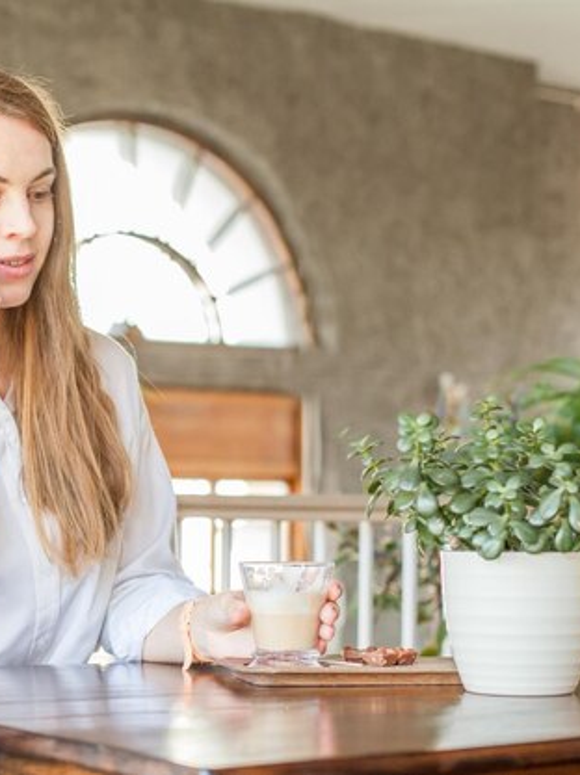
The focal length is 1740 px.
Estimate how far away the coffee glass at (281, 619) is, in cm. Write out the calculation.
Edges: (286, 561), (286, 663)
True size ~ 10.0 cm
Size in the image = 663 - 561 = 102 px
Depth = focal length * true size / size in the image = 1740 * 10.0 / 102 = 170.6 cm
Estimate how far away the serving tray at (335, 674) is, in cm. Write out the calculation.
Edges: (218, 671), (457, 671)
True size ~ 22.7 cm
Size in the image = 457 - 218 = 239 px
Depth = focal length * true size / size in the image = 1740 * 22.7 / 239 = 165.3 cm
